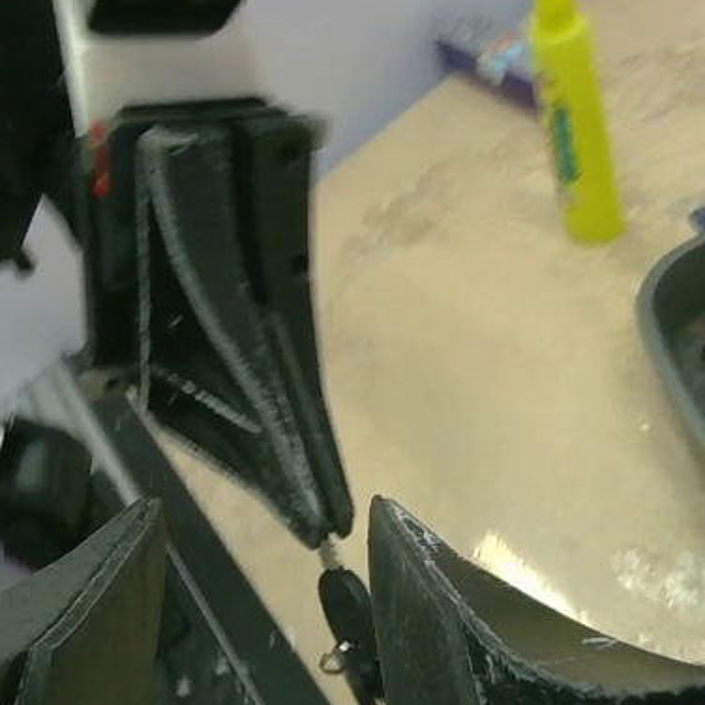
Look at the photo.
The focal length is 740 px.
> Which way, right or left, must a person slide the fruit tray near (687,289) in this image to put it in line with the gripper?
Left.
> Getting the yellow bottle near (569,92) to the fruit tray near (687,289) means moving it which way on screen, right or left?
Right.
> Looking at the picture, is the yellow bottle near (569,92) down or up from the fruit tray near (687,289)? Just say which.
Up.
